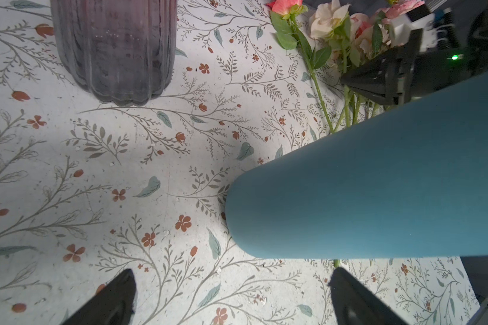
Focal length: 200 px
**Robot: what's my move to the vase seen at x=115, y=25 in my own frame, on all axes? In meters, please.**
Left by 0.082 m, up by 0.107 m, forward by 0.104 m

